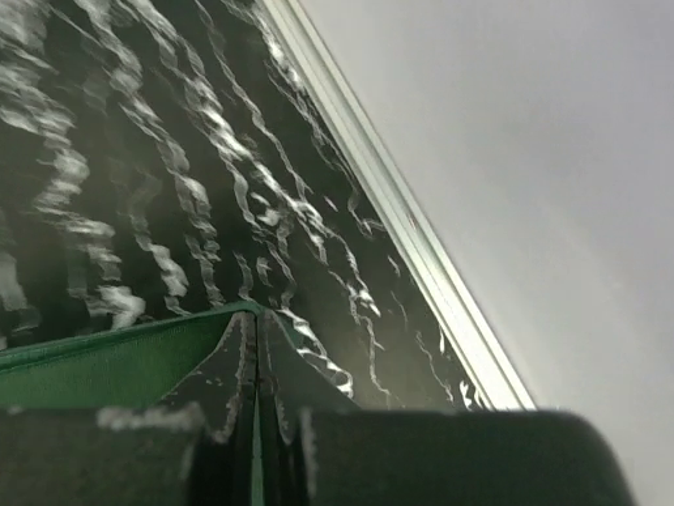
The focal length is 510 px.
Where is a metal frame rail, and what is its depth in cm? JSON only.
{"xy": [401, 209], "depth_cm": 50.4}
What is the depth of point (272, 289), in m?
0.48
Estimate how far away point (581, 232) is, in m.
0.35
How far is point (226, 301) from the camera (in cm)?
47.9
